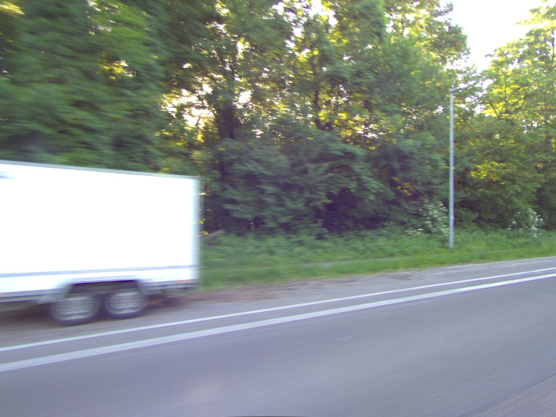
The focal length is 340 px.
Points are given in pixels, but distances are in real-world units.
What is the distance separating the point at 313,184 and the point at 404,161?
5.15 m

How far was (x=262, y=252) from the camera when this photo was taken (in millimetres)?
13617

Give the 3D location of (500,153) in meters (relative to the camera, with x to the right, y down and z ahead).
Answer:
(15.01, -3.57, 23.52)

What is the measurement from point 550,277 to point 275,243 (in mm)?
9337

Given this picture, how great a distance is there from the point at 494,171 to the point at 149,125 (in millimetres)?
21374

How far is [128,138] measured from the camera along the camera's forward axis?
42.1 ft

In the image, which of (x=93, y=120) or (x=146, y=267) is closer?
(x=146, y=267)

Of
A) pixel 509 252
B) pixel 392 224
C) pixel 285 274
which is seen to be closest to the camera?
pixel 285 274

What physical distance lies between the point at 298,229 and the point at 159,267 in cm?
1108

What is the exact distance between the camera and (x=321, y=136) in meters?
16.0

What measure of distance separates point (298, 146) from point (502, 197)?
16184 millimetres

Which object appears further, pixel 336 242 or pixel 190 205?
pixel 336 242

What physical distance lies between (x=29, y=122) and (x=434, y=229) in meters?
19.6

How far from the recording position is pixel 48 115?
904 cm

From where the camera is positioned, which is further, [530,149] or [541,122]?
[530,149]

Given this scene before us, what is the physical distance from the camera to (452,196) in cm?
2288

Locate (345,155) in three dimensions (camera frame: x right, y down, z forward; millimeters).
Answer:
(3196, -2377, 16210)

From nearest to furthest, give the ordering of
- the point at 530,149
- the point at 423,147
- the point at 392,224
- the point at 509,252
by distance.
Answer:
the point at 509,252 → the point at 423,147 → the point at 392,224 → the point at 530,149

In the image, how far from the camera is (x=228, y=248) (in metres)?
12.9

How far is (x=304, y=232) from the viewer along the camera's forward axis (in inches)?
627

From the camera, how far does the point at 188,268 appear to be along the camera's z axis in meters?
6.01

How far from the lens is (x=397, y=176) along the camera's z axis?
21.1 metres

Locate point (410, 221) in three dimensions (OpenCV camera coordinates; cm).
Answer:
(805, 79, 2102)
